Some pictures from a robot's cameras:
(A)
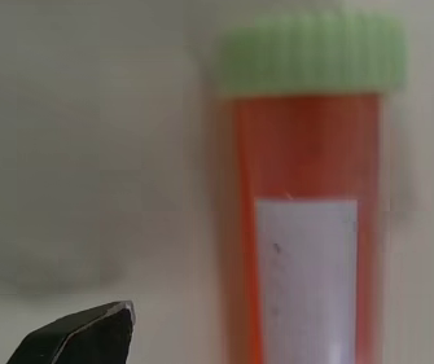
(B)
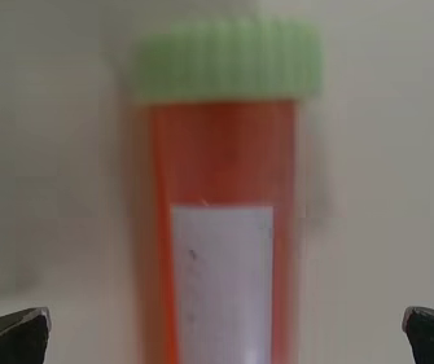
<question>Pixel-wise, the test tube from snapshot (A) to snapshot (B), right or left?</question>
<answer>left</answer>
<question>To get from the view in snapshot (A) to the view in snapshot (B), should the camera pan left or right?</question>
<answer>right</answer>
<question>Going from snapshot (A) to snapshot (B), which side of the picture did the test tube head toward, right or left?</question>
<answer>left</answer>
